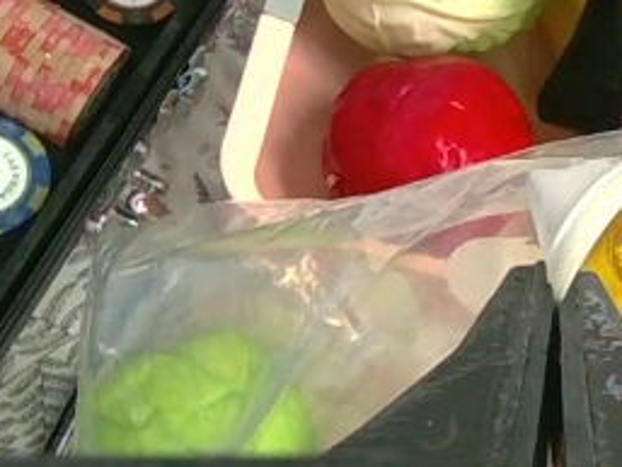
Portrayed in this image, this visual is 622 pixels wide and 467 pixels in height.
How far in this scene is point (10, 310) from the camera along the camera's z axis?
0.337m

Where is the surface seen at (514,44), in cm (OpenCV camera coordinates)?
(8.4, -7.9, 42.6)

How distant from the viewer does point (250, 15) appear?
42.1cm

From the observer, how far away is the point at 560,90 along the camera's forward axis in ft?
1.326

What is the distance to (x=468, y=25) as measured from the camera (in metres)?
0.365

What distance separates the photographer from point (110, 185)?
365 millimetres

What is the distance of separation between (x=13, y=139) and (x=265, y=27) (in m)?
0.088

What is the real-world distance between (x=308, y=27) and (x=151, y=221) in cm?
12.3

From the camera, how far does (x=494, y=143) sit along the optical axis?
0.359 metres

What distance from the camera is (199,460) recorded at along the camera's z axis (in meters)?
0.036

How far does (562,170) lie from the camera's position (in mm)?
142

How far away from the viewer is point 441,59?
370 mm

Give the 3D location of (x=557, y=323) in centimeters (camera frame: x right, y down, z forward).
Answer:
(2.8, 1.0, 11.7)

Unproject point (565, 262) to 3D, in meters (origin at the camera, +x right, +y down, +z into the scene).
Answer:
(0.032, 0.004, 0.128)
